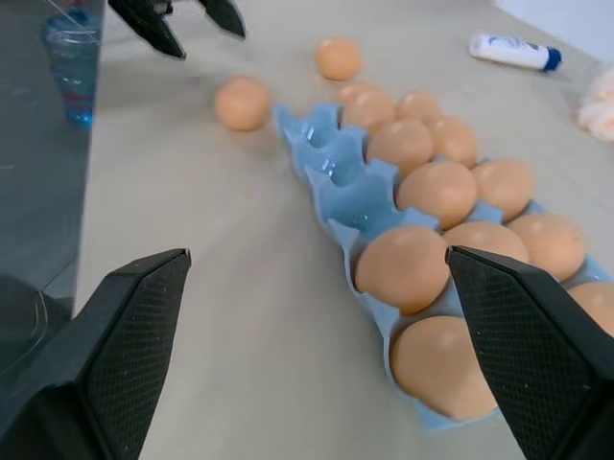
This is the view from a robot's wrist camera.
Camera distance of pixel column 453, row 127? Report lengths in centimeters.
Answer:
Around 27.1 cm.
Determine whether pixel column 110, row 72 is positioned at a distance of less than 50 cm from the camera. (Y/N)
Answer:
Y
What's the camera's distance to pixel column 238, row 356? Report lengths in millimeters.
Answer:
Somewhere near 175 mm.
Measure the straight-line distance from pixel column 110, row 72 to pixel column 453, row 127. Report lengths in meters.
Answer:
Straight line: 0.303 m.
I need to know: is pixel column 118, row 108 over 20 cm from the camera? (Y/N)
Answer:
Y
